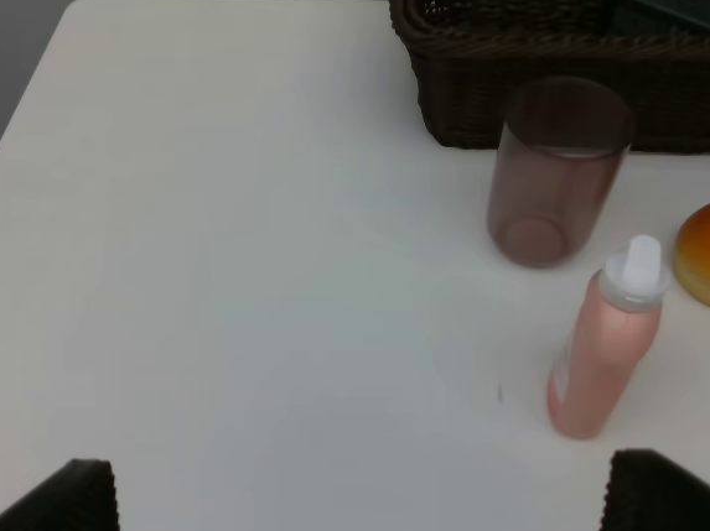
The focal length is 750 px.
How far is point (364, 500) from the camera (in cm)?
38.5
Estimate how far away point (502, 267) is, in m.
0.468
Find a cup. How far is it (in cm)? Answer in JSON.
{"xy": [555, 167], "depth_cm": 39.5}
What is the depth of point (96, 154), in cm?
53.4
